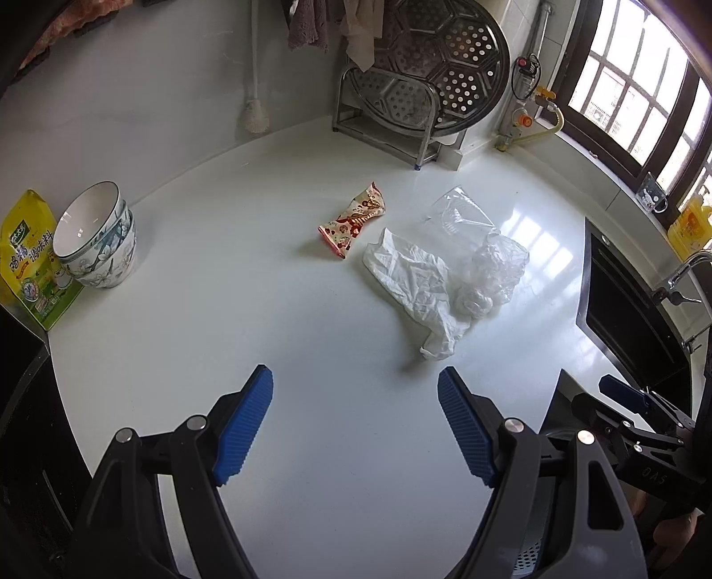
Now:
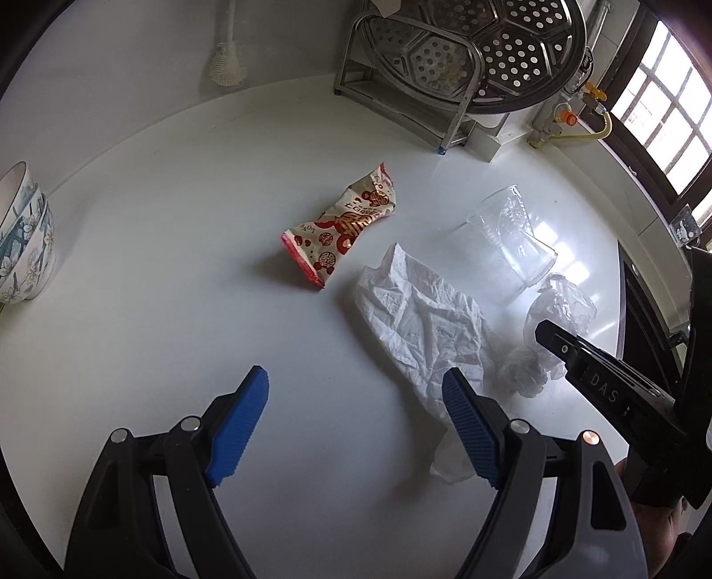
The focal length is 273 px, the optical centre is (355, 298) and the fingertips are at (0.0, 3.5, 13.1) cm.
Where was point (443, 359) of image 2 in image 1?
[422, 290]
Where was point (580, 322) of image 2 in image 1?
[518, 264]
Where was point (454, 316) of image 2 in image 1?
[426, 266]
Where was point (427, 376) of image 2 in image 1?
[412, 300]
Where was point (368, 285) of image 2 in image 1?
[371, 252]
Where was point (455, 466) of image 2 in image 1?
[440, 348]
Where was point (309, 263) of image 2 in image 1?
[335, 244]
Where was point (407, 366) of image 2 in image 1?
[399, 295]
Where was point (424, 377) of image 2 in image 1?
[410, 301]
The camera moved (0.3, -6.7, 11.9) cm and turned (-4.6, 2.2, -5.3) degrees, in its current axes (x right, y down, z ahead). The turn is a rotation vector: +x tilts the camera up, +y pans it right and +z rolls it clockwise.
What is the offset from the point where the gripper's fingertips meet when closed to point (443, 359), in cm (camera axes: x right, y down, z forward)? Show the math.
Same point in image 1: (422, 290)
Lens distortion: small
Without the rotation = (422, 290) rotated by (4.6, -2.2, 5.3) degrees = (413, 274)
Shift in y = 274 − 359 = -85 px
Pixels from centre = 274 − 298 = -24 px
Depth = (focal length × move down − pixels from centre × move ahead) / shift = (273 × (-6.7) − (-24) × 11.9) / (-85) = (-1829.1 − (-285.6)) / (-85) = -1543.5 / (-85) = 18.2 cm
Right of the camera ≈ 6.2 cm
Down from the camera ≈ 4.2 cm
From the fingertips = (right, down, depth) − fingertips = (6.2, 4.2, 18.2) − (0.0, 3.5, 13.1) = (6.2, 0.7, 5.1) cm
Is that point where the fingertips would close? no
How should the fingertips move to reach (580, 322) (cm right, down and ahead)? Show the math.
Same point in image 1: (518, 264)
Lens distortion: too large to triangulate
Depth ≈ 16.2 cm
Right of the camera ≈ 18.0 cm
Down from the camera ≈ 1.9 cm
From the fingertips = (right, down, depth) − fingertips = (18.0, 1.9, 16.2) − (0.0, 3.5, 13.1) = (18.0, -1.6, 3.1) cm
Is that point where the fingertips would close? no
